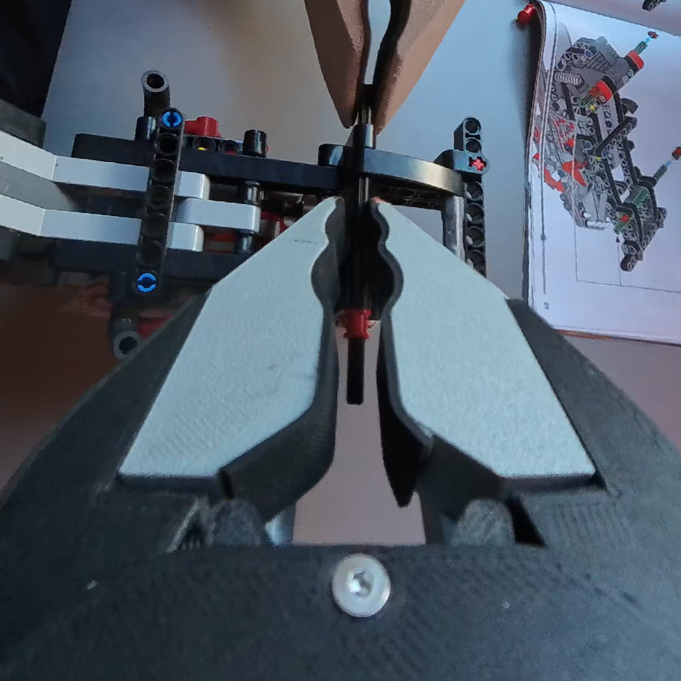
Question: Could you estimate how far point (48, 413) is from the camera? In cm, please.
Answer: ~20.0 cm

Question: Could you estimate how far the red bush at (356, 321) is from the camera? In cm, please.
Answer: ~13.2 cm

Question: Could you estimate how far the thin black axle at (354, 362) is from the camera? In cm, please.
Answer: ~13.8 cm

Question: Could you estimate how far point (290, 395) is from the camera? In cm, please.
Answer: ~7.8 cm

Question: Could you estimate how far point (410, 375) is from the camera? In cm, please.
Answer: ~8.1 cm

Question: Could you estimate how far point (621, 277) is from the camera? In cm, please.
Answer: ~25.4 cm

